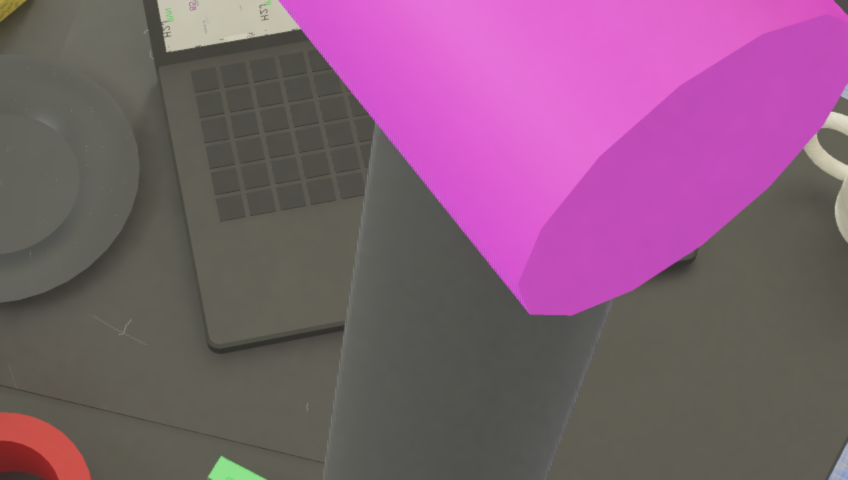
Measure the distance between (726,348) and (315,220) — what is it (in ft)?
0.862

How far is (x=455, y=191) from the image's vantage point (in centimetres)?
47.9

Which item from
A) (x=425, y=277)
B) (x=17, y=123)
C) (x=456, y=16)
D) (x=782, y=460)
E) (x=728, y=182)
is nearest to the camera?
(x=456, y=16)

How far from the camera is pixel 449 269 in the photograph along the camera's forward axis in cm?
54.6

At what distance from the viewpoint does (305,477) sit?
118.3 cm

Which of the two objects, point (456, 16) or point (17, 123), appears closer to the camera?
point (456, 16)

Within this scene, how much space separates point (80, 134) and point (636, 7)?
87.0 centimetres

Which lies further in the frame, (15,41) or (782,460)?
(15,41)

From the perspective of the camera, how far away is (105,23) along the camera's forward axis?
132.6 centimetres

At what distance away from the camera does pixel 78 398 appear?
1202mm

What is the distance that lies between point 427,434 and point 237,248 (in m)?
0.620

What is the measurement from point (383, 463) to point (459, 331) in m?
0.105

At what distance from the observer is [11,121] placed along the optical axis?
4.216 ft

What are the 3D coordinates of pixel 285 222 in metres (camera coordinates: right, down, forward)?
(-0.085, -0.011, 1.246)

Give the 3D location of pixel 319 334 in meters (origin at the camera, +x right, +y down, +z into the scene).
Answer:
(-0.063, 0.057, 1.221)

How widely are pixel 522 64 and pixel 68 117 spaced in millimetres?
866

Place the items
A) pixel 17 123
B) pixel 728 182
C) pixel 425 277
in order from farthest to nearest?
pixel 17 123 > pixel 425 277 > pixel 728 182

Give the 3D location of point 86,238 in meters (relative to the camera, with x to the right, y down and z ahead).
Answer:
(-0.207, -0.001, 1.238)

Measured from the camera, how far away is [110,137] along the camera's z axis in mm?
1271

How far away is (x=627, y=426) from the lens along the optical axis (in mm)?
1202

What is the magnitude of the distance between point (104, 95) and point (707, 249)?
392 mm

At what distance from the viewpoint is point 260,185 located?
125.6 centimetres
